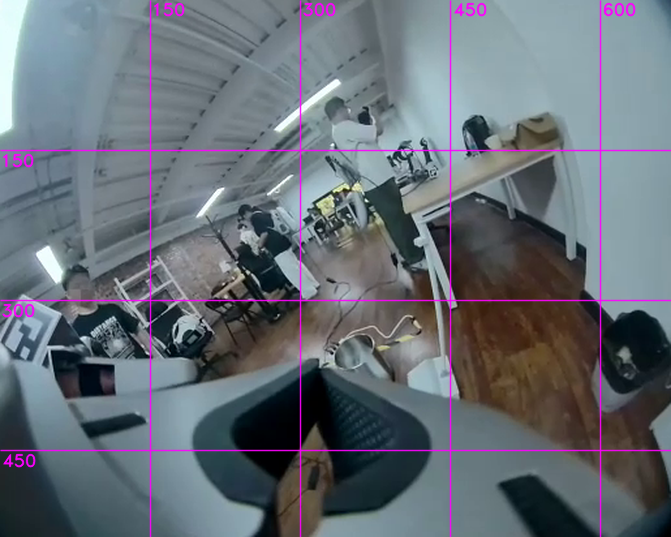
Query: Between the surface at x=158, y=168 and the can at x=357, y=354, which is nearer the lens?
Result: can at x=357, y=354
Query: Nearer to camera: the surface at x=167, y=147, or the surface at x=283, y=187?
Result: surface at x=167, y=147
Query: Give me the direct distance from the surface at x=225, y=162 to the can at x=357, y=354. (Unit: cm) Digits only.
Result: 455
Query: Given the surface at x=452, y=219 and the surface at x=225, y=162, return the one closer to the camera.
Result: surface at x=452, y=219
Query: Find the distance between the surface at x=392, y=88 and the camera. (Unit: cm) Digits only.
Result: 321
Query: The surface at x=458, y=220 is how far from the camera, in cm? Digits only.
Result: 227
